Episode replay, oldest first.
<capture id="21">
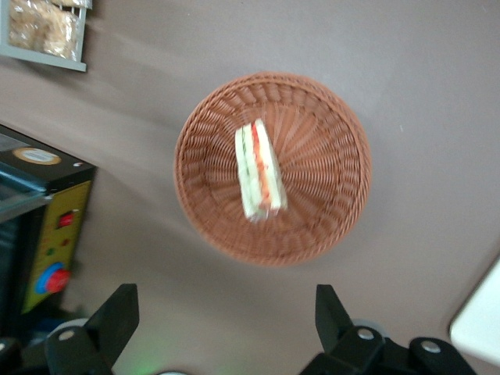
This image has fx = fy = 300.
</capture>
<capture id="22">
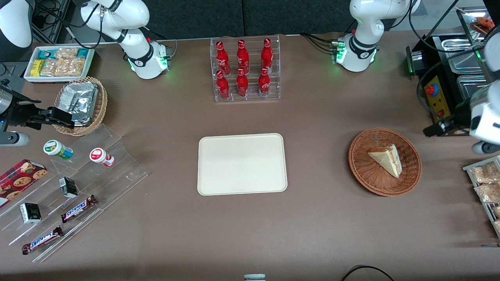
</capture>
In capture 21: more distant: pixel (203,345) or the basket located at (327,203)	pixel (203,345)
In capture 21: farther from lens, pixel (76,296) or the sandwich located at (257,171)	pixel (76,296)
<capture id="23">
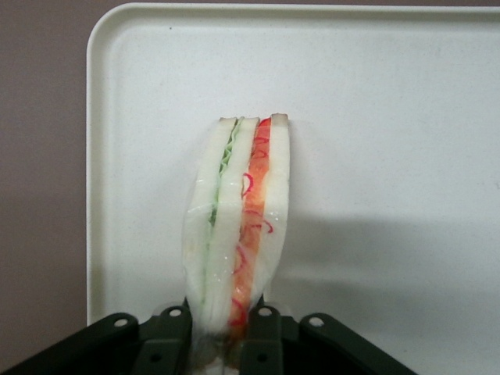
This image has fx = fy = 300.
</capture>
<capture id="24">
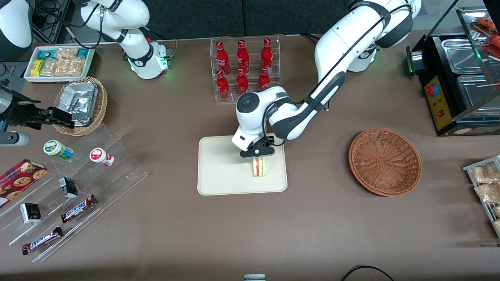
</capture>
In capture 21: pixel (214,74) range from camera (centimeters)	47.2
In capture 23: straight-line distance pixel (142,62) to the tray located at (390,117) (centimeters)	17.5
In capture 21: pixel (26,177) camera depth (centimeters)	42.1
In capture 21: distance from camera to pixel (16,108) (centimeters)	52.5
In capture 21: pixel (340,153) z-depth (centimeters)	46.7
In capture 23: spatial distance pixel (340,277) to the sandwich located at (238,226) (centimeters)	11.0
